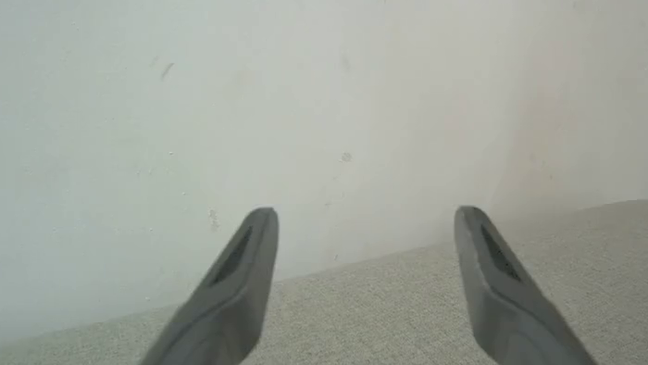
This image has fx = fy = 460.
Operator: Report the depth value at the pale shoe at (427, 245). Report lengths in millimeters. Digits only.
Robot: Pale shoe not visible
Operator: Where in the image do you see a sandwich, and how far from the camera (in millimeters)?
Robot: Can't see any sandwich
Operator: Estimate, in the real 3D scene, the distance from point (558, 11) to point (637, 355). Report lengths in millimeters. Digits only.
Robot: 386
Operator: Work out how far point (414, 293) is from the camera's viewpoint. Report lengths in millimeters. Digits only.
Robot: 310
